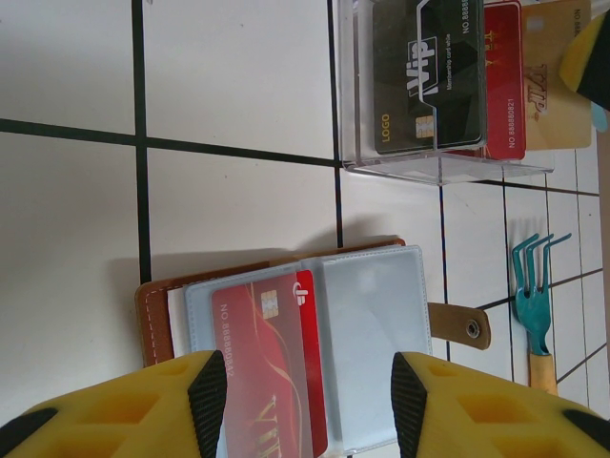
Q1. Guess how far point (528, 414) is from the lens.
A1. roughly 6.3cm

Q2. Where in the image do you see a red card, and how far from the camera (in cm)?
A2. (272, 359), 15.3cm

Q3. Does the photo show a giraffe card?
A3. nope

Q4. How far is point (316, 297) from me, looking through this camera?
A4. roughly 17.4cm

